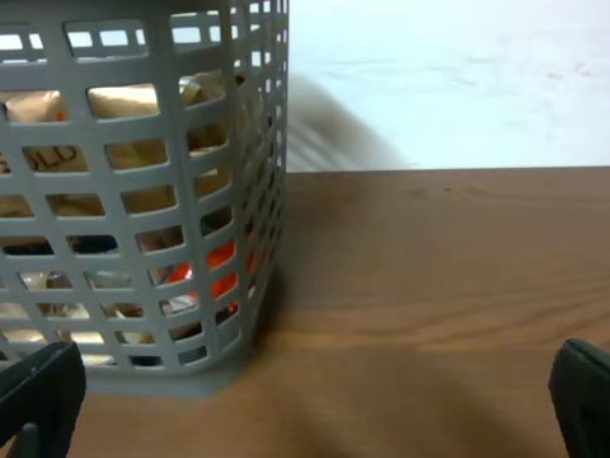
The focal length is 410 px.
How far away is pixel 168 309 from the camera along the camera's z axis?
24.2cm

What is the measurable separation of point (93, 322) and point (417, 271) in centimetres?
28.4

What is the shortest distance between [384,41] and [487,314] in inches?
14.67

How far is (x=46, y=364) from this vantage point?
83mm

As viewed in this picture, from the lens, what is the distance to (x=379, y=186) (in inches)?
22.63

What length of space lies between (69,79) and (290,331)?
24.8 cm

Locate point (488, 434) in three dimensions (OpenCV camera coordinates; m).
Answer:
(0.117, 0.130, 0.254)

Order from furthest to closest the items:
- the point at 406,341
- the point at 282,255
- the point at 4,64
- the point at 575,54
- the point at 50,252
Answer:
the point at 575,54 > the point at 282,255 > the point at 406,341 > the point at 50,252 > the point at 4,64

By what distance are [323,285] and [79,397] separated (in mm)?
307

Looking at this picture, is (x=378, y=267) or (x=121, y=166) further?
(x=378, y=267)

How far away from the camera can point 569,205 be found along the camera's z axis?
0.49m

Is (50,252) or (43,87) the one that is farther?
(50,252)

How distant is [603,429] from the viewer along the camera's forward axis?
0.08 metres

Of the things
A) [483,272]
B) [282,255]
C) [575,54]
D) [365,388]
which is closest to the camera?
[365,388]

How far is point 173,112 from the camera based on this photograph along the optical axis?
17.3 centimetres

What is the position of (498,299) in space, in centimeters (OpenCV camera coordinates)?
(17.4, 6.3, 35.9)

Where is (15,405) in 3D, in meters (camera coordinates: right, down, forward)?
(-0.050, 0.030, 0.073)

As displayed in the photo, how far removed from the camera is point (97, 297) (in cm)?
22.9

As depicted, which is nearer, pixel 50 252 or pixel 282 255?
pixel 50 252

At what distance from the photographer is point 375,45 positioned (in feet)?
1.75

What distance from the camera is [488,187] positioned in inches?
21.59

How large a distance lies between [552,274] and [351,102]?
0.34 meters

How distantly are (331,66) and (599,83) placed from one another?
363 millimetres
